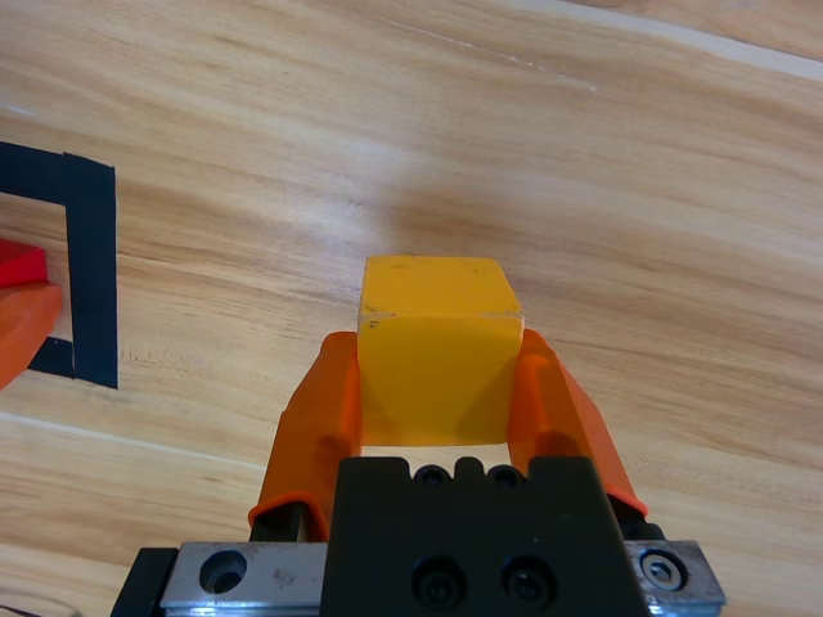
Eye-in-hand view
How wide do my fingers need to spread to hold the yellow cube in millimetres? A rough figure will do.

Probably around 39 millimetres.

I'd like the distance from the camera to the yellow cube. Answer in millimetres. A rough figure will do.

Maybe 119 millimetres.

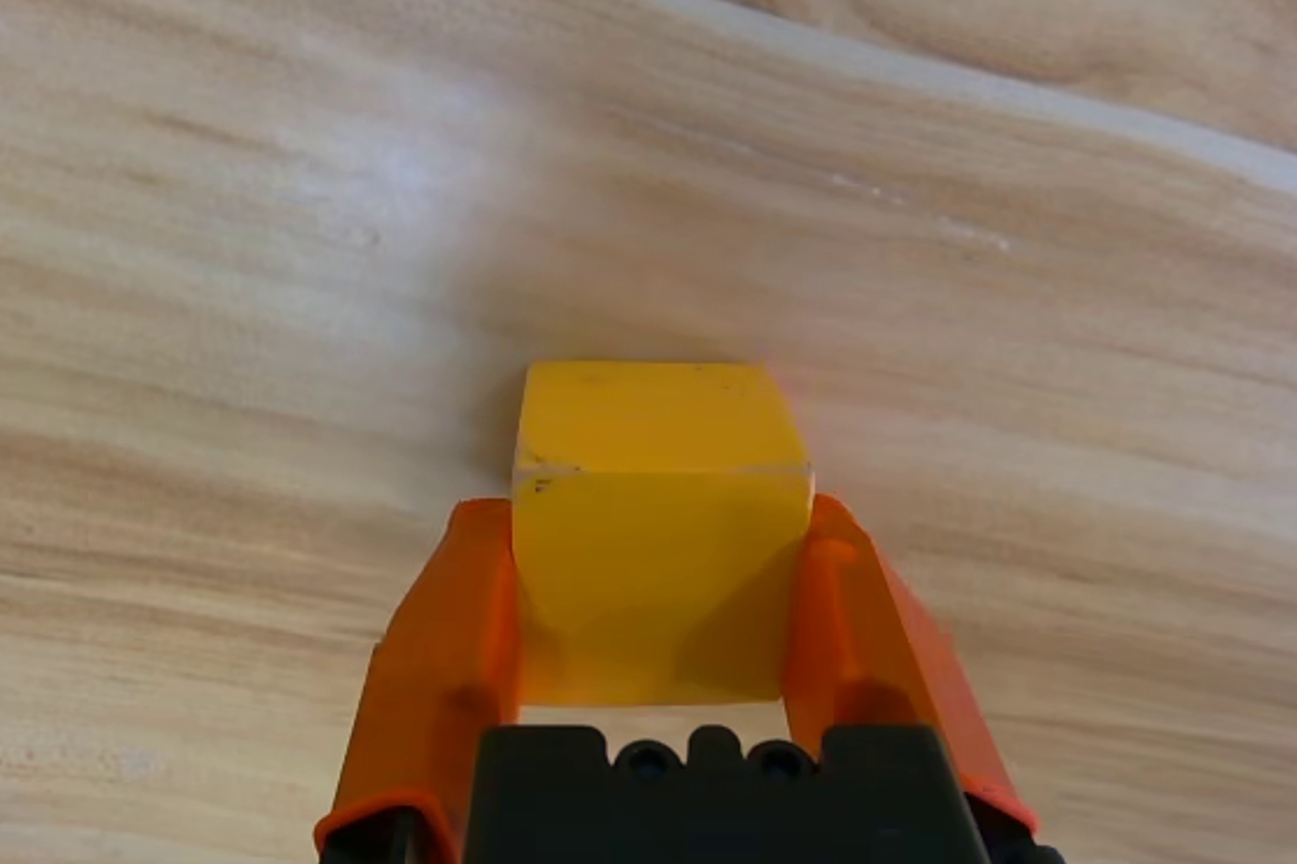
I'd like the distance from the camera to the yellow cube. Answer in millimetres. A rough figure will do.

Maybe 119 millimetres.

